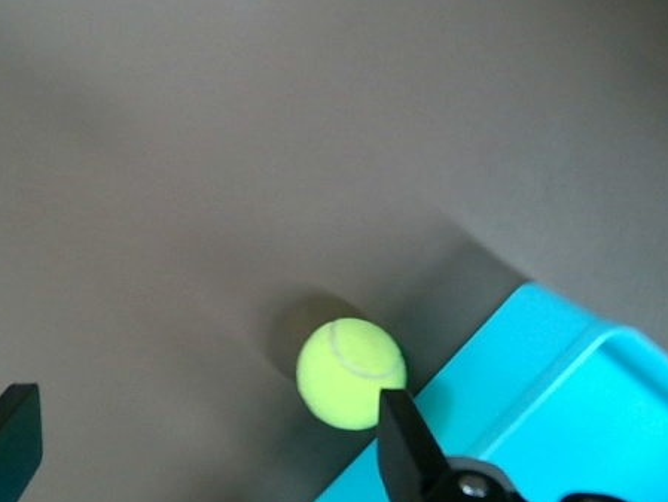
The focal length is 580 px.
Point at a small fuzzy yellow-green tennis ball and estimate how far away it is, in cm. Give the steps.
Location: (348, 359)
Opposite edges: (315, 416), (381, 329)
Span in the image = √((381 - 315)² + (416 - 329)²) = 109 px
Physical span ≈ 6.5 cm
Distance = focal length · physical span / span in the image = 580 · 6.5 / 109 = 34.6 cm
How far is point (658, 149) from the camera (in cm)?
36.0
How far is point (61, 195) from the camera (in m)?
0.371
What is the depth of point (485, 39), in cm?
34.9
